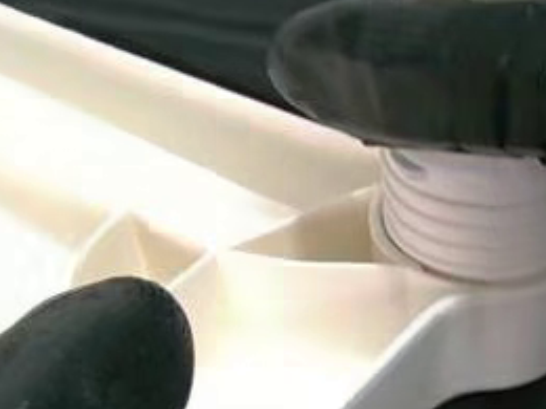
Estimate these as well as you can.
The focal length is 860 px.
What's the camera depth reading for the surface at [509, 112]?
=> Around 13.3 centimetres
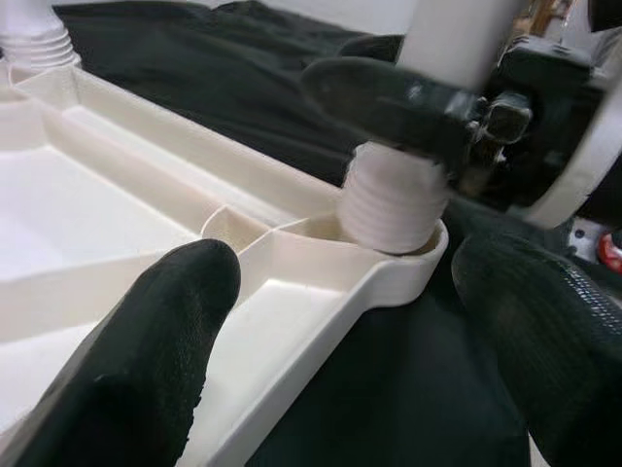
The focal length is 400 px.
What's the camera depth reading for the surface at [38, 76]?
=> Around 28.0 centimetres
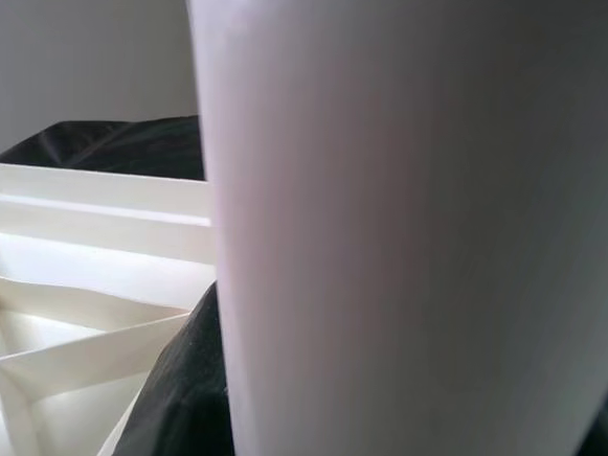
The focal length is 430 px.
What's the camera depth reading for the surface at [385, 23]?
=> Around 4.2 centimetres
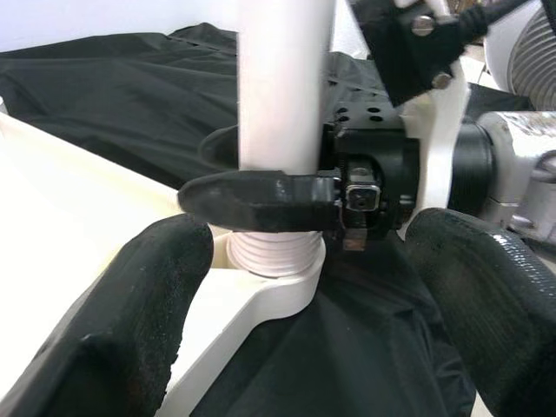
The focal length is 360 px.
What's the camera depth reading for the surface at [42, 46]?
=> Around 42.1 centimetres
